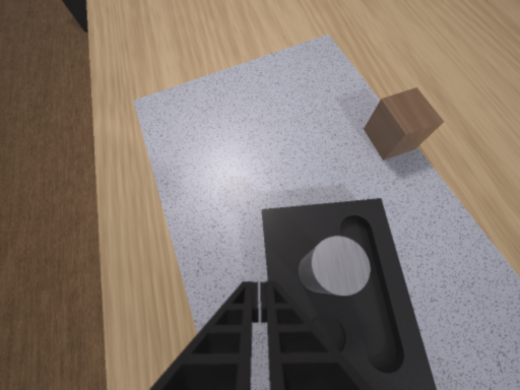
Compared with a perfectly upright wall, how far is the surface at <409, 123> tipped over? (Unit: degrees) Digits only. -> 90
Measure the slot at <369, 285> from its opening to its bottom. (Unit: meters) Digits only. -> 0.012
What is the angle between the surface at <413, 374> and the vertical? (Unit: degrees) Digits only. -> 90
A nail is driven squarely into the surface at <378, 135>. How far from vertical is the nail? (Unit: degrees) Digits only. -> 90
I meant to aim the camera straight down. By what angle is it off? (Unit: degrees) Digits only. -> 21
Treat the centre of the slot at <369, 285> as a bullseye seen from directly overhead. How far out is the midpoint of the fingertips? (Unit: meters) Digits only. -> 0.082
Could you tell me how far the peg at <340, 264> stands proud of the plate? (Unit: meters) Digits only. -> 0.068
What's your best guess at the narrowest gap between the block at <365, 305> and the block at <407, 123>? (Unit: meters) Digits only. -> 0.063
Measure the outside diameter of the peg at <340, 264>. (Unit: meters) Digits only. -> 0.031
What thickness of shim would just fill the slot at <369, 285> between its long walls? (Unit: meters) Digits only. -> 0.027
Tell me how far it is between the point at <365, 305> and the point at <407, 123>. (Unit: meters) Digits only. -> 0.169
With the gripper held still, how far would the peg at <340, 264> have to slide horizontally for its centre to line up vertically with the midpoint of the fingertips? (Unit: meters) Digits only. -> 0.044
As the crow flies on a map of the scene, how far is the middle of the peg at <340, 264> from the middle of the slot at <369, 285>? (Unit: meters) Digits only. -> 0.040
